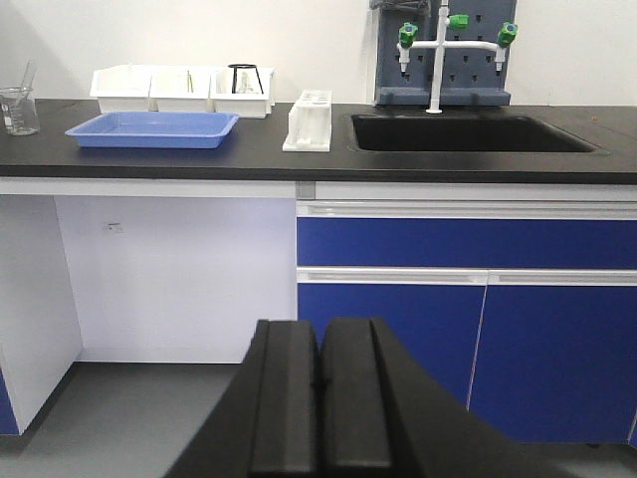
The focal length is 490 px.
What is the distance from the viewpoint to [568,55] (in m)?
1.543

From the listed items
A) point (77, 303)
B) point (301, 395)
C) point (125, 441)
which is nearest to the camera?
point (301, 395)

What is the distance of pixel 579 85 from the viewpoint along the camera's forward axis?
157.6 centimetres

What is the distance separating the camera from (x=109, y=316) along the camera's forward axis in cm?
148.8

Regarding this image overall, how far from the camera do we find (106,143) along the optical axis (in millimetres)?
1023

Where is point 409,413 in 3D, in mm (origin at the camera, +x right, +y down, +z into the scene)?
(15, 30, 79)

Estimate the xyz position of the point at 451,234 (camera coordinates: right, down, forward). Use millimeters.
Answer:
(265, 21, 974)

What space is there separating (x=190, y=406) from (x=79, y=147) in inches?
30.87

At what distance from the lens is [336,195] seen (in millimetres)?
945

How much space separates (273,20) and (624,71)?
1.110 meters

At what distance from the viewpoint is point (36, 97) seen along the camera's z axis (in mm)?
1612

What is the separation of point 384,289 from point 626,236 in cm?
47.8

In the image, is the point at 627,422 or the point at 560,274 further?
the point at 627,422

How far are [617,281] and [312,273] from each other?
0.619m

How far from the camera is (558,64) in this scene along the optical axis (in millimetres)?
1555

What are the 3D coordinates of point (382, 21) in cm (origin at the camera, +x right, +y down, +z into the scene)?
(19.5, -60.3, 147.2)

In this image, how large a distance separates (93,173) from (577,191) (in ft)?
2.977

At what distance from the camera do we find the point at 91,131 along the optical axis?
1.101m

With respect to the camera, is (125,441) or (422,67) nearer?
(125,441)

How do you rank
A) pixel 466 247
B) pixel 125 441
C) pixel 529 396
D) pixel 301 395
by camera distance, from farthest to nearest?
1. pixel 125 441
2. pixel 529 396
3. pixel 466 247
4. pixel 301 395

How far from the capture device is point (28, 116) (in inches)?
44.36

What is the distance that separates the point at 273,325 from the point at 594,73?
5.811 feet

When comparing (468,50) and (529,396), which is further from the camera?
(468,50)
